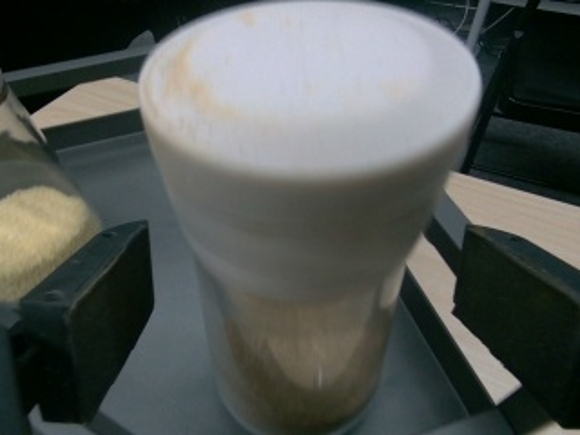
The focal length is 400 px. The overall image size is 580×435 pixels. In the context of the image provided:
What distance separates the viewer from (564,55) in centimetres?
127.6

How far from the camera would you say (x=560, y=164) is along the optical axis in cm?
170.4

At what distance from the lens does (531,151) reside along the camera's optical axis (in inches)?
69.53

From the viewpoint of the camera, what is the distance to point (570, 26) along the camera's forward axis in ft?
4.623

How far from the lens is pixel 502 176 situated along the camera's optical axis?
1656 mm

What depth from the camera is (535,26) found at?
1411 millimetres

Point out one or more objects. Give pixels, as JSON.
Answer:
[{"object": "jar", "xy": [307, 218]}]

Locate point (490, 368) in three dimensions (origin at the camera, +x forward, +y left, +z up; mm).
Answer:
(309, -153, -116)

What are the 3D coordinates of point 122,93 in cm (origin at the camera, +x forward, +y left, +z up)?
(60.4, 26.3, 19.5)

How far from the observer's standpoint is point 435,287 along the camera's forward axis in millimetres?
353

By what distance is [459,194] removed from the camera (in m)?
0.427
